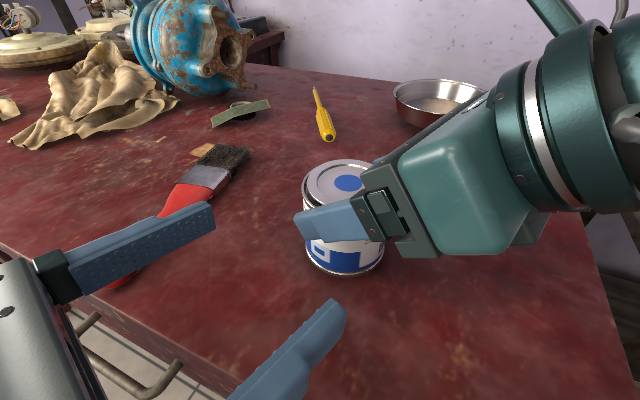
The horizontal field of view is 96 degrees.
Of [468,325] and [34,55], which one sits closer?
[468,325]

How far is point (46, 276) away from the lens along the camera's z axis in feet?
0.430

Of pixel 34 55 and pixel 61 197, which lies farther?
pixel 34 55

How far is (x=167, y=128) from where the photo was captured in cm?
46.4

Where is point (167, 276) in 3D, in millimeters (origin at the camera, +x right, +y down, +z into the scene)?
(-132, 66, 249)

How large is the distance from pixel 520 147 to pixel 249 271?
0.216m

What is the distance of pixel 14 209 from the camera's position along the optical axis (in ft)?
1.045

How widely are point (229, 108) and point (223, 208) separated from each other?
236mm

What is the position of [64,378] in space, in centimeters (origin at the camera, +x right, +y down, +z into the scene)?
(-7.7, 5.4, 8.6)

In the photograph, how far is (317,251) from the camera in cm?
23.9

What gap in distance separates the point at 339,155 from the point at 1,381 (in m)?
0.352

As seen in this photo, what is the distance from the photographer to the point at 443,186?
10.3cm

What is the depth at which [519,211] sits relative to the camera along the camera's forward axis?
4.29 inches

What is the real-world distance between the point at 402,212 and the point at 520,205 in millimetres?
44

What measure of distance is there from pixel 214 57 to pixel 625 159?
51.1 cm

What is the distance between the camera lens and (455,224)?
0.107 meters

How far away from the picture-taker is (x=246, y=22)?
93.4 cm

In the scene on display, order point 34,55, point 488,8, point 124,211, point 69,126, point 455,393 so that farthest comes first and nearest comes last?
point 488,8 > point 34,55 > point 69,126 > point 124,211 > point 455,393

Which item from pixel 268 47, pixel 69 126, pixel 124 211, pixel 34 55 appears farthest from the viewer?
pixel 268 47

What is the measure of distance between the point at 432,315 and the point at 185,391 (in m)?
0.920

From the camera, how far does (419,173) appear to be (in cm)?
10.7

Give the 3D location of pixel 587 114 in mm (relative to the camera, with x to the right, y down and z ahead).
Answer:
(79, -25, 84)

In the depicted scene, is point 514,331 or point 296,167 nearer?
point 514,331
